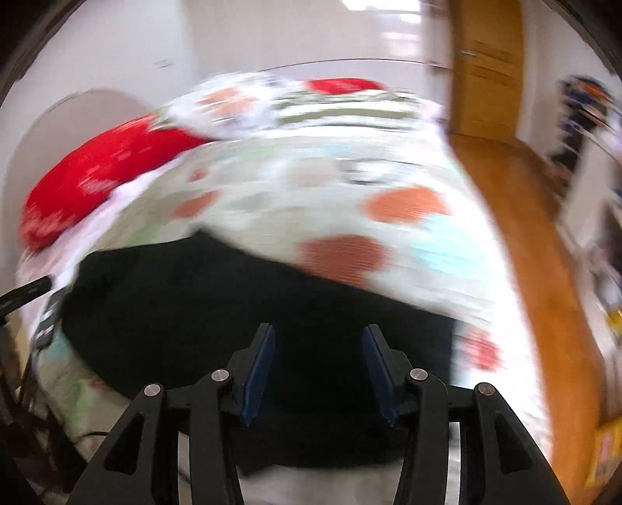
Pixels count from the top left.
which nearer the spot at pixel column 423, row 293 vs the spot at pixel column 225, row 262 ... The spot at pixel column 423, row 293.
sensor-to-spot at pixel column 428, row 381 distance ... 7 centimetres.
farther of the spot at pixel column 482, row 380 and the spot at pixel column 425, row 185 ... The spot at pixel column 425, row 185.
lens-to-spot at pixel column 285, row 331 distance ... 20 centimetres.
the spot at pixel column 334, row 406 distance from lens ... 15 centimetres.
